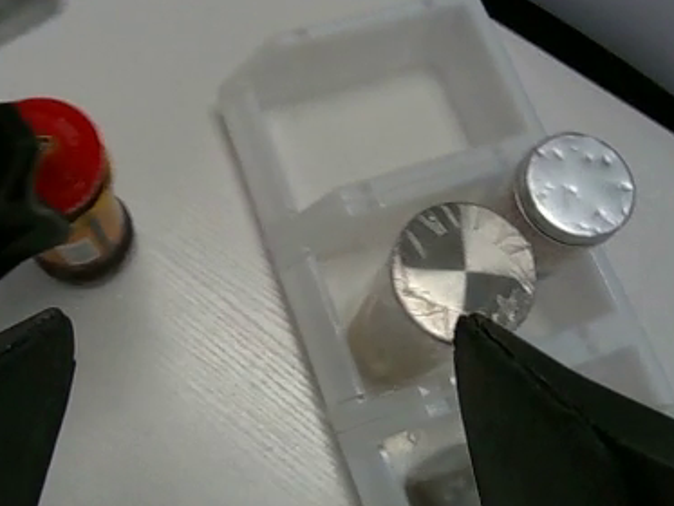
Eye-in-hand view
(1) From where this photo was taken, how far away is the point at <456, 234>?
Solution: From the lens, the point at <456, 234> is about 334 millimeters away.
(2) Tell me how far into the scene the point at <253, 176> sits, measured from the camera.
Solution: Measured from the camera, the point at <253, 176> is 462 millimeters away.
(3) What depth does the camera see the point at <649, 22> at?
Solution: The distance between the lens and the point at <649, 22> is 544 millimeters.
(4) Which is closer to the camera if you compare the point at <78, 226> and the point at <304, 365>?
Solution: Looking at the point at <78, 226> and the point at <304, 365>, what sits nearer the lens is the point at <78, 226>.
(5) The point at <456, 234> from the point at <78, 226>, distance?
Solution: In the real scene, the point at <456, 234> and the point at <78, 226> are separated by 197 millimeters, point to point.
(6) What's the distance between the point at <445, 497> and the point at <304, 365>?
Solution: Straight-line distance, the point at <445, 497> to the point at <304, 365>: 119 millimeters.
